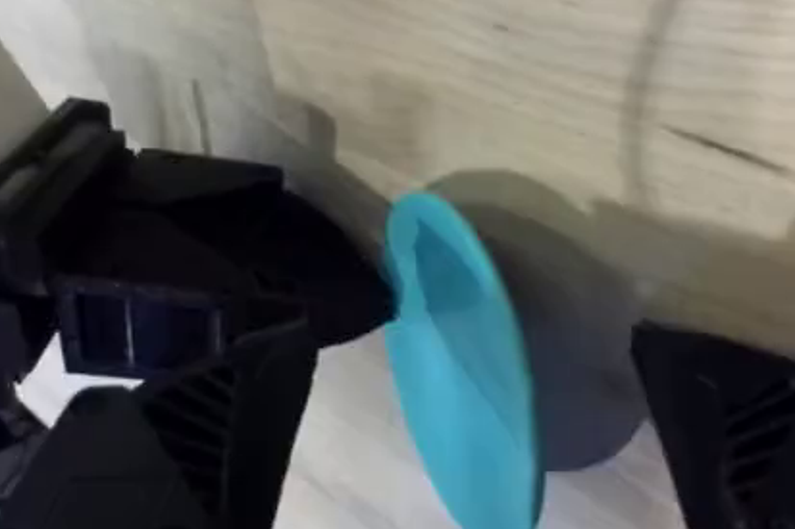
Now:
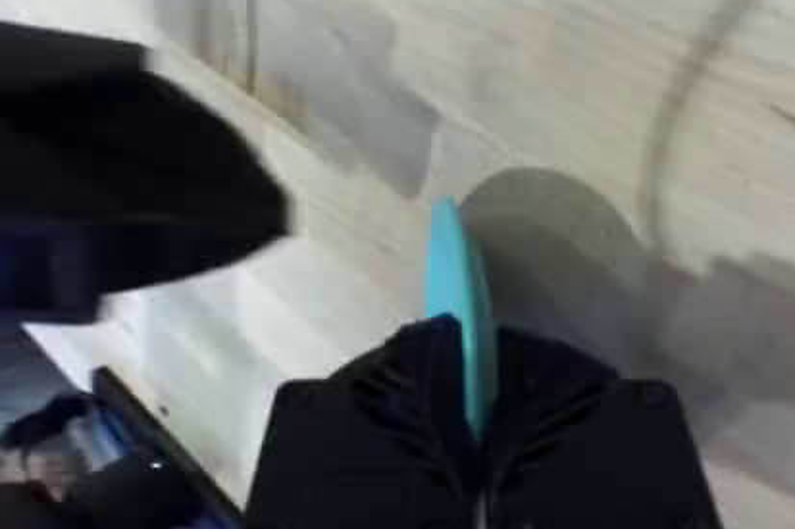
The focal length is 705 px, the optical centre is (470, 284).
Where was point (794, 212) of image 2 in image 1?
[707, 221]
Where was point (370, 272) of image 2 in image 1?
hidden
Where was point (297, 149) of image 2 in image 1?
hidden
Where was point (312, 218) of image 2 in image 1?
hidden
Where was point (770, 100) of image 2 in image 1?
[663, 120]
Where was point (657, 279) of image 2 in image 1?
[600, 303]
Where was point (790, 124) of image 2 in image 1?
[685, 139]
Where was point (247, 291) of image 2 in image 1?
hidden
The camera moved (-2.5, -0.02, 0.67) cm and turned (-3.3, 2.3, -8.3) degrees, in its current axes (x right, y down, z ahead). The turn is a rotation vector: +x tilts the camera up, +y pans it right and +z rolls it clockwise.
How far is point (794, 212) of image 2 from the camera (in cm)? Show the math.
Same point in image 1: (707, 221)
Lens distortion: small
Without the rotation = (707, 221) rotated by (3.3, -2.3, 8.3) degrees = (687, 214)
Disparity in x = 687 − 794 = -107 px
Pixels from centre = 687 − 470 = 217 px
Depth = (focal length × move right − pixels from centre × move ahead) / disparity = (705 × (-2.5) − 217 × 0.67) / (-107) = (-1762.5 − 145.39) / (-107) = -1907.89 / (-107) = 17.8 cm
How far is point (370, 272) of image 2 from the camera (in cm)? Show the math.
Same point in image 1: hidden, so can't triangulate
Depth by eye ≈ 29.1 cm
